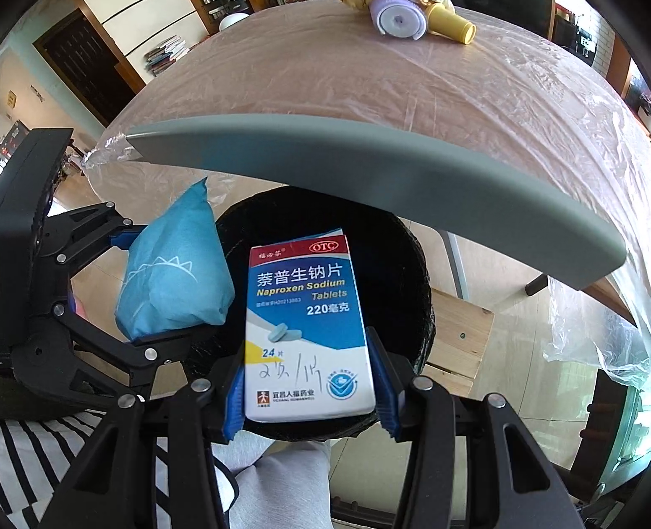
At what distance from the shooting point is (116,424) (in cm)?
4.5

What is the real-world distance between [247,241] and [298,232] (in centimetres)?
5.5

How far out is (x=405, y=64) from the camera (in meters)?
0.14

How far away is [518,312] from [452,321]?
0.64 metres

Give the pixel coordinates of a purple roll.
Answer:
(397, 14)

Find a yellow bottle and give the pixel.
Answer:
[450,26]

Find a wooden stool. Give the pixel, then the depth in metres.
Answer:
[459,332], 0.380 metres

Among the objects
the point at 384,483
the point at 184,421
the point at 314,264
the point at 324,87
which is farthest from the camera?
the point at 384,483

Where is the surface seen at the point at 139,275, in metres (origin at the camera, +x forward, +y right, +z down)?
(0.119, -0.105, 0.005)

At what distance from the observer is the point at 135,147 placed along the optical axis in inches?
5.94

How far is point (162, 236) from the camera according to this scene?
13.3 centimetres

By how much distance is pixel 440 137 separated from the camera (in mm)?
109

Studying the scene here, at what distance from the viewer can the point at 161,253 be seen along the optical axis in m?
0.12

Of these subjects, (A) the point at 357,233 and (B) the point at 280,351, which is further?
(A) the point at 357,233

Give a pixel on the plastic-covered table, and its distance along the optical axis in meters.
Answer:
(366, 95), 0.130 meters

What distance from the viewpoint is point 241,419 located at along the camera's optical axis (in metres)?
0.08

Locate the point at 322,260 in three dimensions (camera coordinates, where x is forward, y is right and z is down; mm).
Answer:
(113, -1, -2)

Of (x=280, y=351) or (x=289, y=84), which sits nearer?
(x=280, y=351)

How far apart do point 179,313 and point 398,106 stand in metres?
0.17

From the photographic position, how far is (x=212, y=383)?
0.07 meters

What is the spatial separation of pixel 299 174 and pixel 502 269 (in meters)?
1.00
